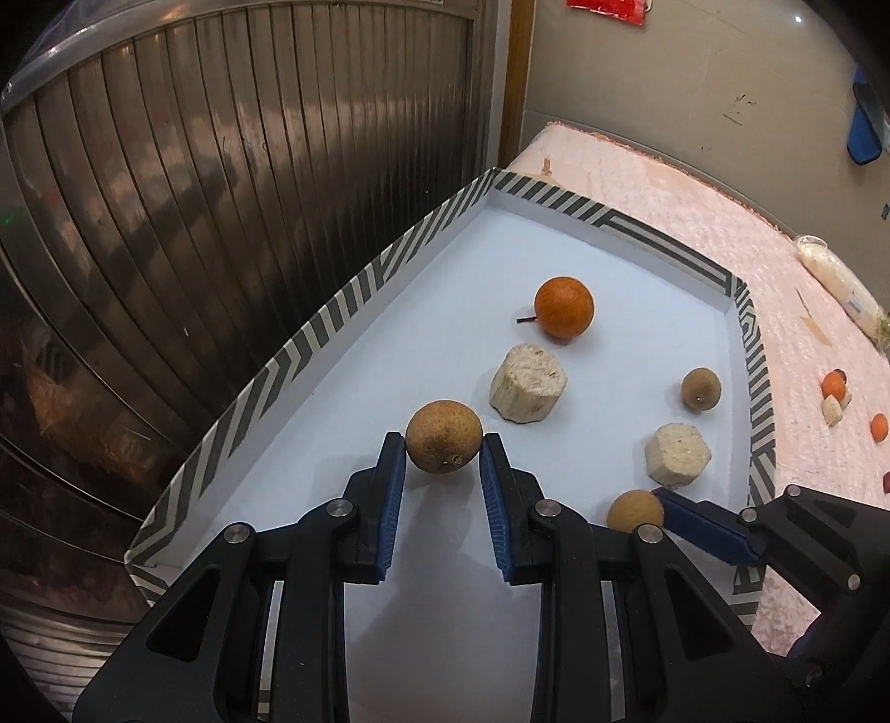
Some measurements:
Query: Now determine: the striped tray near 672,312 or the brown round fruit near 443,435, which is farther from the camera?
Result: the striped tray
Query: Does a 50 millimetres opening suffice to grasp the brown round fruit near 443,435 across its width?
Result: yes
